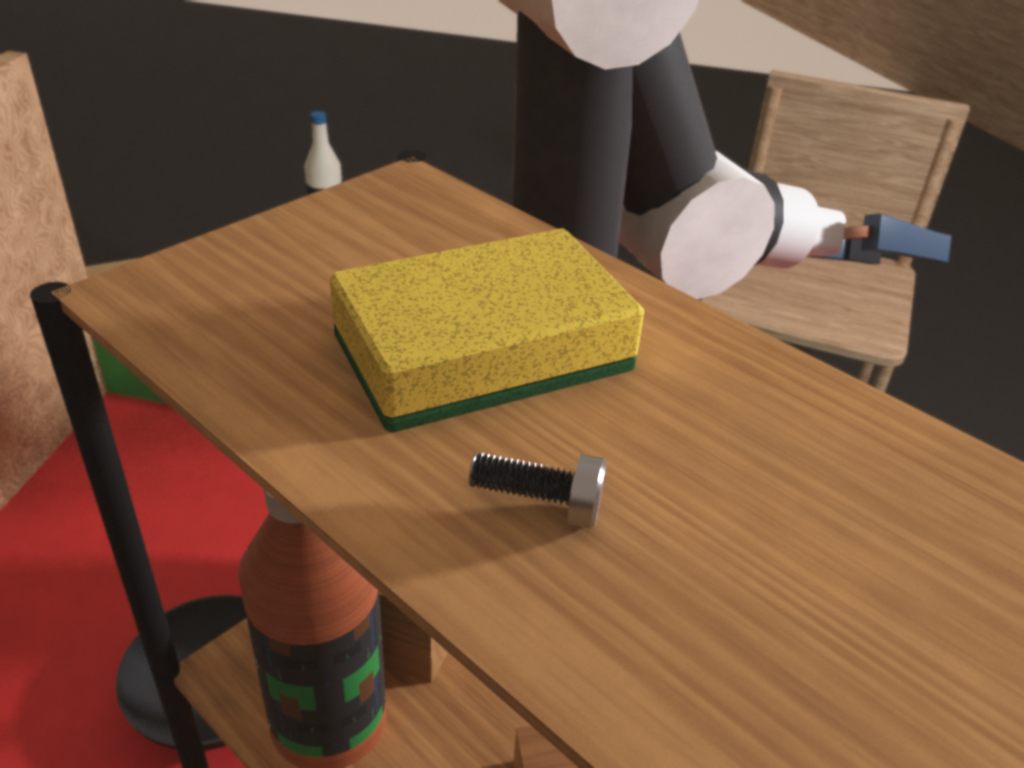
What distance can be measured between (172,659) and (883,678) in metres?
0.417

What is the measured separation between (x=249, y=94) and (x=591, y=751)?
162.75 inches

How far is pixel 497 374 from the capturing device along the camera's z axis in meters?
0.335

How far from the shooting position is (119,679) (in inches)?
31.60

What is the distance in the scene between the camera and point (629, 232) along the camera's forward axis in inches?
26.67

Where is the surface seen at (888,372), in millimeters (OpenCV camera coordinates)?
(783, -24, 1959)

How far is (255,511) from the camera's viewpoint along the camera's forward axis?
1.023 metres

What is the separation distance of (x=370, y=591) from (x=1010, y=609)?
10.88 inches

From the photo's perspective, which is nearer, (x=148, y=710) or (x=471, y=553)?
(x=471, y=553)

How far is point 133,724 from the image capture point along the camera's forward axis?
0.771 m

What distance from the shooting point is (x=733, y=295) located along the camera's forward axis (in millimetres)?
2085

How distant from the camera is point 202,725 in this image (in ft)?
2.686

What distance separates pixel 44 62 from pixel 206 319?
4.471 m

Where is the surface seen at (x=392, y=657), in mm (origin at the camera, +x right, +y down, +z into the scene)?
(-71, 162, 557)

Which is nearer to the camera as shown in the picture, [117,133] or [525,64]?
[525,64]

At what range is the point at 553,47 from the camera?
526 mm

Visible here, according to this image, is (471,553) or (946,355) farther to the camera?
(946,355)
